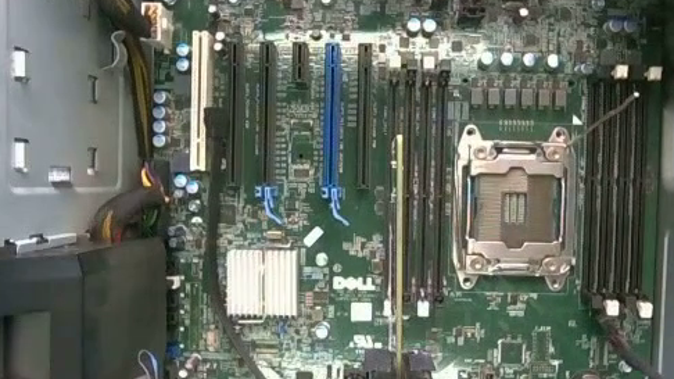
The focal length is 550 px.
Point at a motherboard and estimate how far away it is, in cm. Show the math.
Location: (437, 175)
Endpoints: (173, 177), (654, 192)
Size in pixels = √((654 - 173)² + (192 - 177)²) = 481 px
Physical size ≈ 30.4 cm
Distance = focal length × physical size / size in pixels = 550 × 30.4 / 481 = 34.8 cm
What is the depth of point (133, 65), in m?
0.329
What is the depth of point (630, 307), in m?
0.330
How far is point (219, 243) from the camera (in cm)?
35.2
